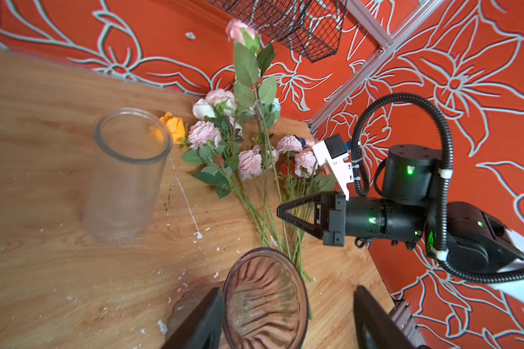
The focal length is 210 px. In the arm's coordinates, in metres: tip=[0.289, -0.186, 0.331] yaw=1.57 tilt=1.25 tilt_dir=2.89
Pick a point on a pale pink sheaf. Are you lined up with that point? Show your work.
Pale pink sheaf: pixel (202, 132)
Spot straight below the gripper: (148, 347)
Error right in the image ≈ -0.037 m, after correcting for the viewing angle (in raw pixels, the point is right of the landing spot)
Error up in the image ≈ 0.335 m
Image right, in the arm's axes = (cos(yaw), sin(yaw)) = (cos(1.57), sin(1.57)) = (0.001, 1.000)
Image up, in the arm's axes = (-sin(yaw), cos(yaw)) = (-1.000, 0.001)
Move = error right * image right + error up * image up = -0.037 * (0.001, 1.000) + 0.335 * (-1.000, 0.001) = (-0.335, -0.037) m
New position = tip + move = (0.289, -0.186) + (-0.335, -0.037) = (-0.046, -0.223) m
Length of the move = sqrt((-0.335)^2 + (-0.037)^2) = 0.337 m
Lined up (within 0.02 m)? 0.337 >= 0.02, so no
